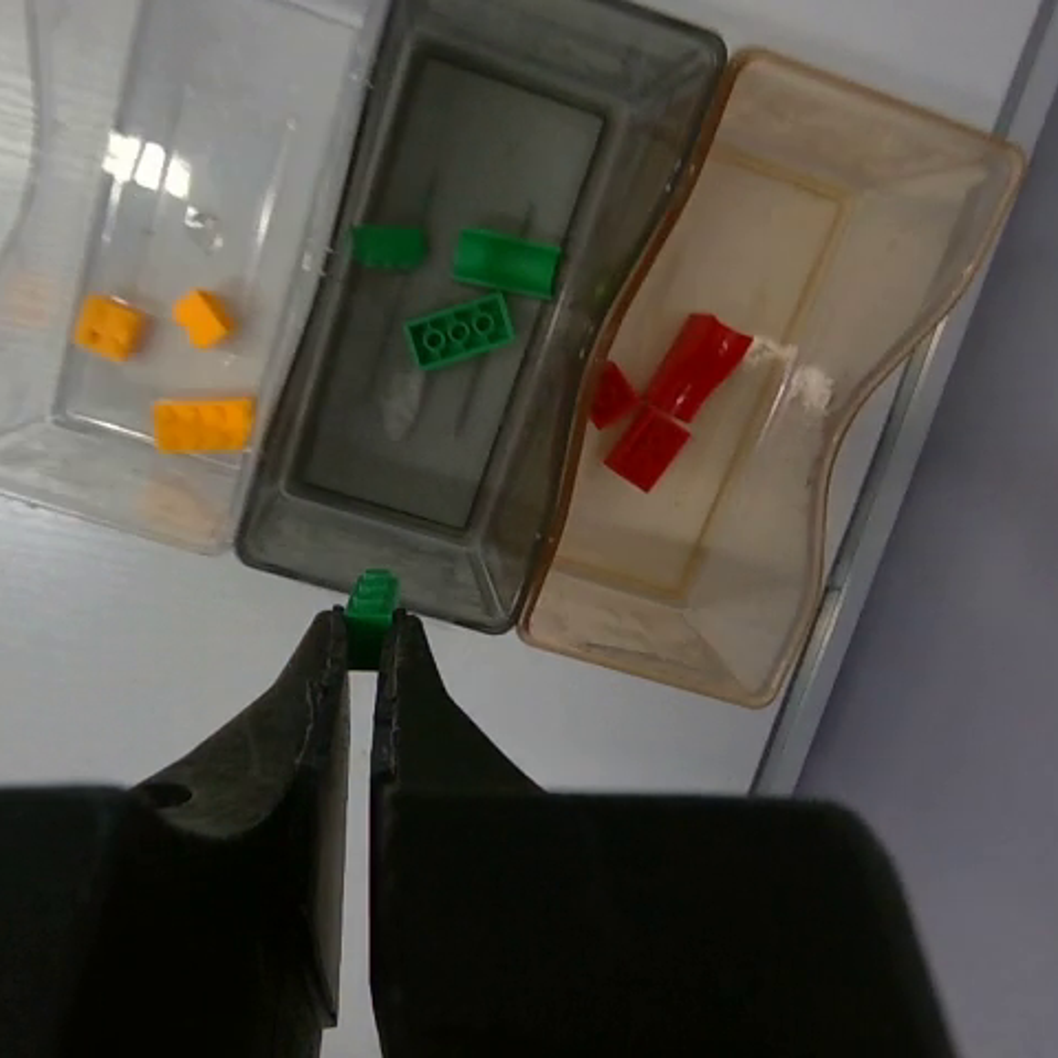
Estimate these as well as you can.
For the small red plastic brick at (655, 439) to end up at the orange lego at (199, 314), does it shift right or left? left
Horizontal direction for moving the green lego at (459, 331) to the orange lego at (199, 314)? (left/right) left
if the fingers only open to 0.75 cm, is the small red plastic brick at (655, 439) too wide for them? Yep.
